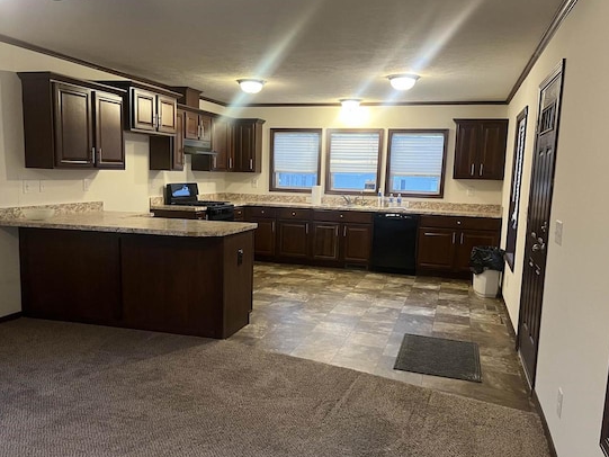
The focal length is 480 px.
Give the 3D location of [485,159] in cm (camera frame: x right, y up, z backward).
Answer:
(248, 95, -666)

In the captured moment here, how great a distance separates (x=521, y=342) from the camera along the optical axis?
12.2 feet

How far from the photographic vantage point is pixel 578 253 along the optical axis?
225 centimetres

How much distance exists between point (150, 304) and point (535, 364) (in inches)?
117

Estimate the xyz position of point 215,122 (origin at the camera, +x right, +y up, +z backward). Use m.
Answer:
(-1.30, 1.56, -7.05)

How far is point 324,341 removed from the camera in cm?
398

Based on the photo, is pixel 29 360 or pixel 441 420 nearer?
pixel 441 420

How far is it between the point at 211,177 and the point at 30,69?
3.61 m

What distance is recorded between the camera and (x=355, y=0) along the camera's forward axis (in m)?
3.02

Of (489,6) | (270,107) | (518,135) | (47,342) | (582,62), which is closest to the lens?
(582,62)

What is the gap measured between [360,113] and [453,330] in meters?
4.14

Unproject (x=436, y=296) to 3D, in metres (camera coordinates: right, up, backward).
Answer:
(1.54, -0.80, -5.66)

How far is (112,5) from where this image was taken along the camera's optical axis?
126 inches

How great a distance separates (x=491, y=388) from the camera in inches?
125

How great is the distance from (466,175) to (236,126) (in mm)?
3559

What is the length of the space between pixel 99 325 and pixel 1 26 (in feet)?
8.35

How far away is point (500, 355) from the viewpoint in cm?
380

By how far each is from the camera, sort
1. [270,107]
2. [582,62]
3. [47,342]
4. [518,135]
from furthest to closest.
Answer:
[270,107] → [518,135] → [47,342] → [582,62]

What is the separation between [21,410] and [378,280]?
4.59m

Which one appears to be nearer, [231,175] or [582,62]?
[582,62]

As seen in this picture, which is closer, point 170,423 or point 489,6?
point 170,423

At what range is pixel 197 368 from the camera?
3336 mm

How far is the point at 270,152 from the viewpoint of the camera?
795 cm
